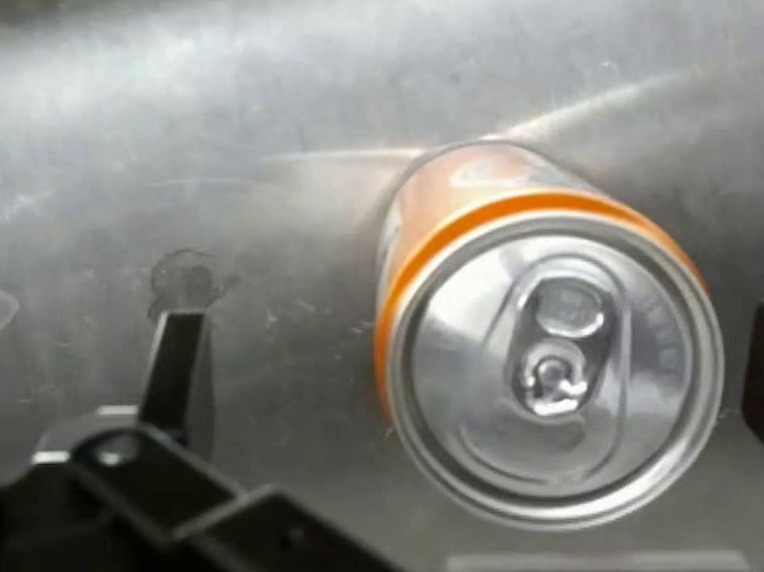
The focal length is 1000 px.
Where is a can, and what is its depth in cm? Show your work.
Location: (546, 326)
Endpoints: (375, 334), (719, 334)
Apparent span = 719 - 375 = 344 px
True span ~ 5.5 cm
Depth = focal length * true span / apparent span = 1000 * 5.5 / 344 = 16.0 cm
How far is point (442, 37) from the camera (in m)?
0.25
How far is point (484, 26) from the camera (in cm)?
25.3
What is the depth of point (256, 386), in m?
0.27
